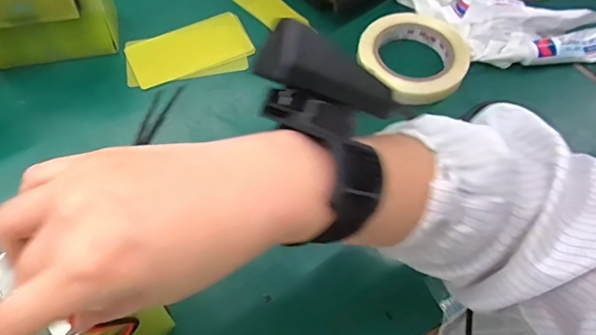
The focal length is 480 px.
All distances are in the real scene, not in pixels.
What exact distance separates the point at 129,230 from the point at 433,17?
0.486 metres

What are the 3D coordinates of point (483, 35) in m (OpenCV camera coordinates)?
(0.197, -0.143, 0.551)

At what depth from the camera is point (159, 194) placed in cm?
18.6

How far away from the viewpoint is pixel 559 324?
11.96 inches

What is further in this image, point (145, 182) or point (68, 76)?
point (68, 76)

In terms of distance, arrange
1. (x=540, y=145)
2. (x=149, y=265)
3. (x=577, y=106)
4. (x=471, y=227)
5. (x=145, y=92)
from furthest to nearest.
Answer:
(x=577, y=106)
(x=145, y=92)
(x=540, y=145)
(x=471, y=227)
(x=149, y=265)

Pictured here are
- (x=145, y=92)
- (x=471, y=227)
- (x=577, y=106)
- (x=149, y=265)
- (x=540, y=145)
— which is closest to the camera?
(x=149, y=265)

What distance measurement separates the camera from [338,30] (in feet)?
1.877

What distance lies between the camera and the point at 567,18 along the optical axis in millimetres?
566

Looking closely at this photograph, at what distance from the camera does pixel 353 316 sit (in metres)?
0.452

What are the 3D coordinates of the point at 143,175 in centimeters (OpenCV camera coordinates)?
(-6.4, 0.3, 18.9)

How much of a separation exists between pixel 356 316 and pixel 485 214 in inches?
8.81

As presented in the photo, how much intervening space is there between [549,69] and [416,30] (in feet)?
0.491

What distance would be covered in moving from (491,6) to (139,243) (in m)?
0.521

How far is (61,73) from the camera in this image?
1.711 ft

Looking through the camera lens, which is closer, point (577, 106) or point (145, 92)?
point (145, 92)

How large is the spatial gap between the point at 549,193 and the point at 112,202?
23.1 cm

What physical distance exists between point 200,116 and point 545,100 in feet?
1.245

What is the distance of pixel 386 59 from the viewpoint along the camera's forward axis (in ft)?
1.870

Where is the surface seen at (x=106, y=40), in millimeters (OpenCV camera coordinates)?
(-217, -143, 518)

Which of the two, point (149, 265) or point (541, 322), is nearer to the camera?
point (149, 265)

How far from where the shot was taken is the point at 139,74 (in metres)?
0.523

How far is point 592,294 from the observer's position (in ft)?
0.915
